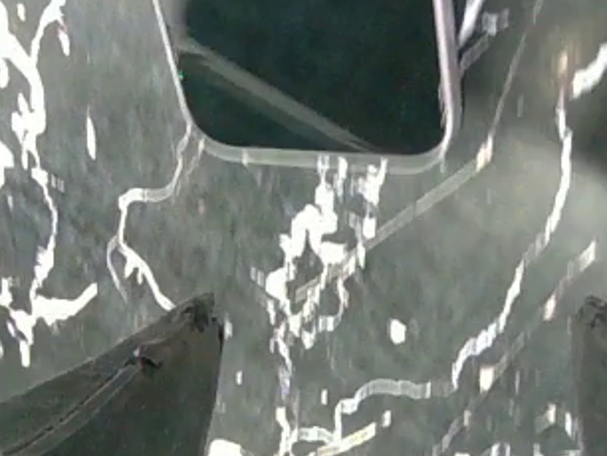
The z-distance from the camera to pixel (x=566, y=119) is 16.0 cm.
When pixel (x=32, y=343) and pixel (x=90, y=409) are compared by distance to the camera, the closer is pixel (x=90, y=409).
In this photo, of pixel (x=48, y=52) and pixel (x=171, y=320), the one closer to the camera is pixel (x=171, y=320).
